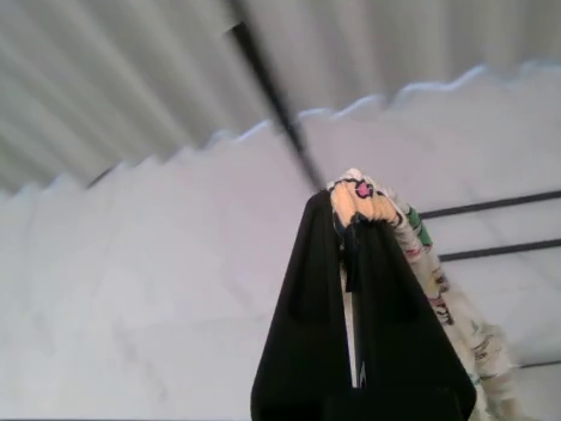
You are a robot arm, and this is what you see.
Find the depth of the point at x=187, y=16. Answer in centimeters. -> 121.1 centimeters
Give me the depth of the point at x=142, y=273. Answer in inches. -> 55.1 inches
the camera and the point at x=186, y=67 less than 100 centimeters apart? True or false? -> false
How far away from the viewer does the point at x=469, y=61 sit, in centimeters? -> 129.0 centimeters
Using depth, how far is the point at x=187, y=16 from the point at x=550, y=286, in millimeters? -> 1268 millimeters
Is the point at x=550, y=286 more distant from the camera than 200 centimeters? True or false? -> false
